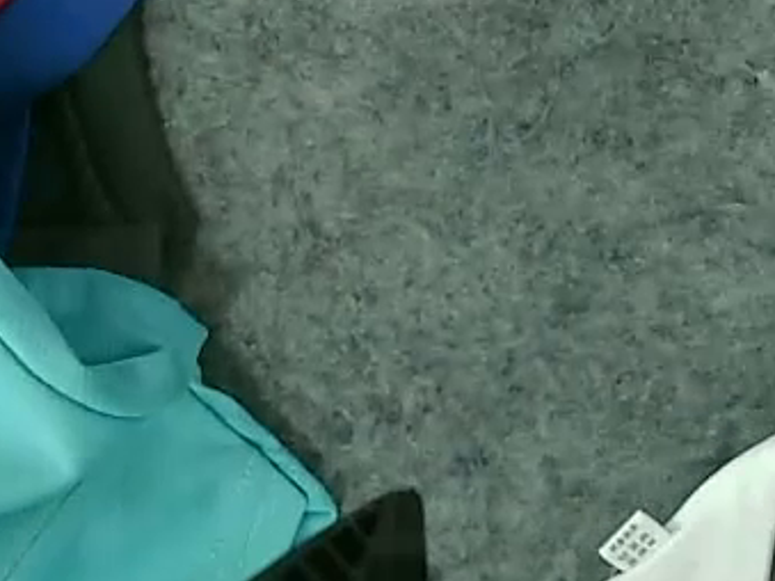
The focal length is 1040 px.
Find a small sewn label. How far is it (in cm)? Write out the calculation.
Position in the image: (638, 536)
Edge pixels: (613, 564), (655, 522)
Span in pixels = √((655 − 613)² + (564 − 522)²) = 59 px
Physical span ≈ 1.3 cm
Depth = focal length × physical span ÷ span in pixels = 1040 × 1.3 ÷ 59 = 22.9 cm
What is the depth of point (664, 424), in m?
0.23
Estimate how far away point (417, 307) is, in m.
0.22
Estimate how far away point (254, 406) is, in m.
0.23
